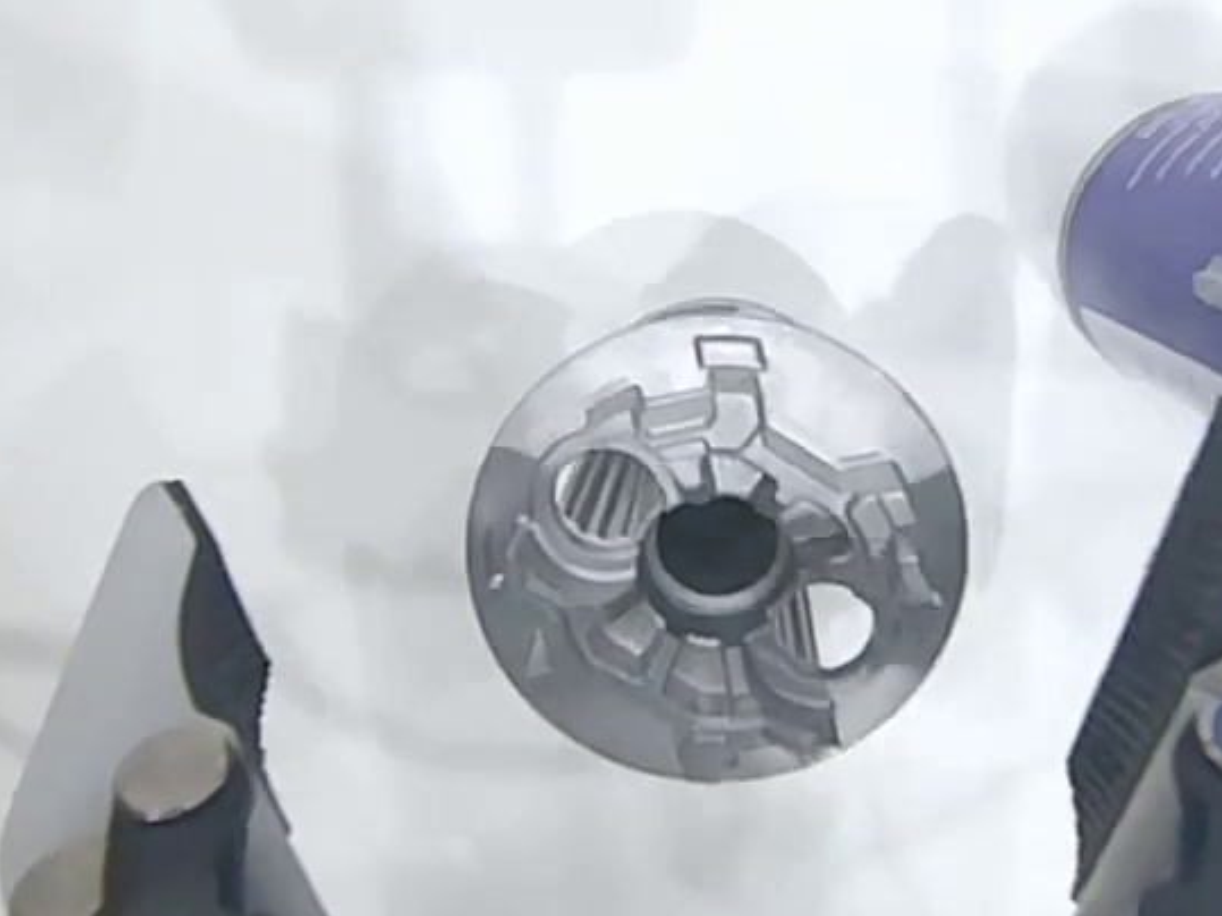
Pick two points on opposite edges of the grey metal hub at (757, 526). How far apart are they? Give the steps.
Real size ~ 4.9 cm
Edges: (498, 656), (936, 437)
Size in pixels = sqrt((936 - 498)**2 + (656 - 437)**2) = 490 px
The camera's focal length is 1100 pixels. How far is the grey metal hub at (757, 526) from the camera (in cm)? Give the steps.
Depth = focal length * real size / size in pixels = 1100 * 4.9 / 490 = 11.0 cm
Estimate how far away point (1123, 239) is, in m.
0.149
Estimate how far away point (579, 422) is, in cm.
10.6
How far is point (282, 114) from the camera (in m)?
0.165
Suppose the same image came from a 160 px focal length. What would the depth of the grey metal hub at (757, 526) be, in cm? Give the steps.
Depth = focal length * real size / size in pixels = 160 * 4.9 / 490 = 1.6 cm
